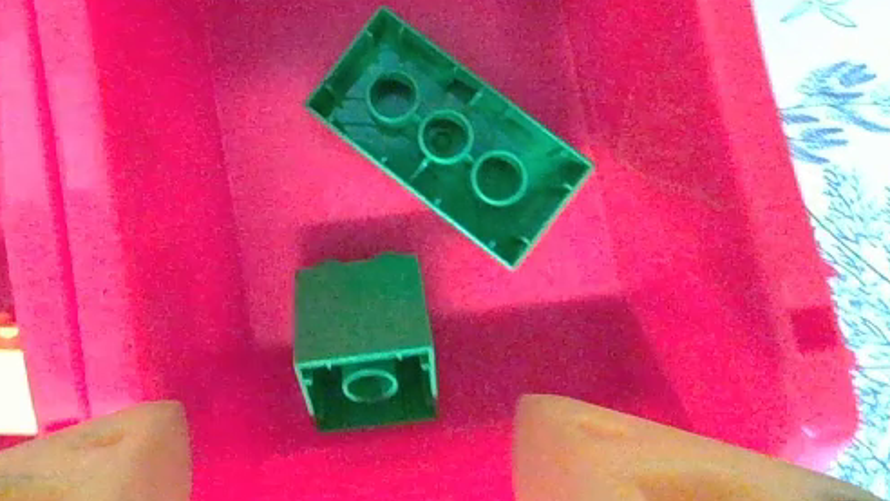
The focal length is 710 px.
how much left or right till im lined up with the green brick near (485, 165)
right: 0.03 m
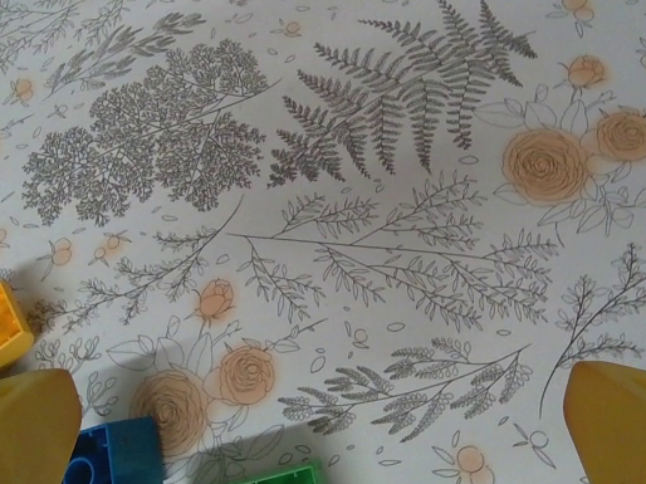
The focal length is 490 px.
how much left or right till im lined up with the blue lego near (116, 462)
left: 0.08 m
